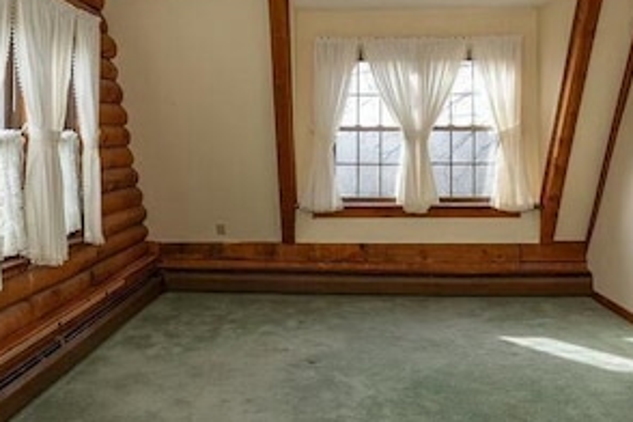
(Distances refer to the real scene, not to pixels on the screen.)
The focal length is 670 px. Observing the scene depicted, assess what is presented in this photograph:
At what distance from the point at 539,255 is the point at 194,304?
313 cm

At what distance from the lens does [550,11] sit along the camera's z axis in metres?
5.68

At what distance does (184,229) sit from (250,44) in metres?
2.03

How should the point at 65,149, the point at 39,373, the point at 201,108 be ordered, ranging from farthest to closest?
the point at 201,108
the point at 65,149
the point at 39,373

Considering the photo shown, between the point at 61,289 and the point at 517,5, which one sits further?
the point at 517,5

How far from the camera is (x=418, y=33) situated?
234 inches

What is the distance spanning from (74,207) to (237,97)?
5.15 feet

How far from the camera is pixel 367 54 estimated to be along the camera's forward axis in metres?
5.93

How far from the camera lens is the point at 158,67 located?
5360mm

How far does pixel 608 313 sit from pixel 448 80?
2.34 metres

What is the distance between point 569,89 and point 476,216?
1501 mm

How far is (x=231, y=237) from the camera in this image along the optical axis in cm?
639

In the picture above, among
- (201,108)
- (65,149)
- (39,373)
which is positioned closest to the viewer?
(39,373)

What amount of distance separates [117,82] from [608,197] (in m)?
4.24

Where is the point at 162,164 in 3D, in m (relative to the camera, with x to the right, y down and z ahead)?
(-1.37, -0.43, 5.94)

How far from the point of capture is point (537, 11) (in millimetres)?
5901

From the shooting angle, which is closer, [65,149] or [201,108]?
[65,149]

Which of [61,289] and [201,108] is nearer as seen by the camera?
[61,289]

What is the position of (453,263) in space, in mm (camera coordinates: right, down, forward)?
(1258, 462, 6288)

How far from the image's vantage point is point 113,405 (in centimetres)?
370

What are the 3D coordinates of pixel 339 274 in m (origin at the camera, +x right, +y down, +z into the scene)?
(0.21, 0.56, 6.31)

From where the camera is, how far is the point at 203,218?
627 cm

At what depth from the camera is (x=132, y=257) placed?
5.87 meters
